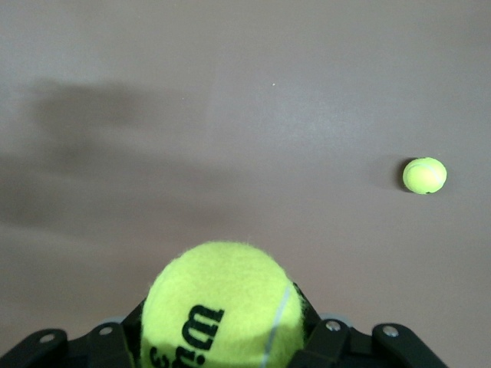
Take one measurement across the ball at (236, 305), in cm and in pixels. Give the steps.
True size ≈ 6.3 cm
Endpoints: (143, 305), (304, 305)
Size in pixels = 304 - 143 = 161 px
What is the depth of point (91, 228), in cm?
59.5
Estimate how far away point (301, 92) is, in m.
0.54
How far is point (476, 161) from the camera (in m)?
0.55
